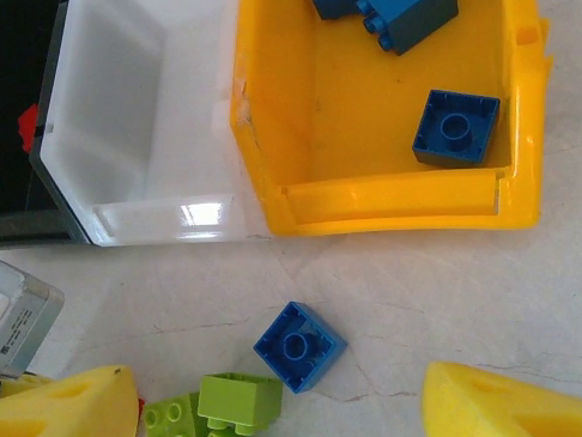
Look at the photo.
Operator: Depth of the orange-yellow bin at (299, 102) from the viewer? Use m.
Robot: 0.256m.
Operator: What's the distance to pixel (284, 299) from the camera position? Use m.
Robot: 0.262m.
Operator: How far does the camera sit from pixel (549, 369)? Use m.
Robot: 0.207m.
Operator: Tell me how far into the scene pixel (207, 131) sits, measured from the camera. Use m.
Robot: 0.309m.
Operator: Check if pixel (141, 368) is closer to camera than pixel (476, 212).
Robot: No.
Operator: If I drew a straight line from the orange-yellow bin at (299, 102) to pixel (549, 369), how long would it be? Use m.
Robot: 0.173m.
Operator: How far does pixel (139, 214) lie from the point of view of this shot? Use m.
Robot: 0.261m.
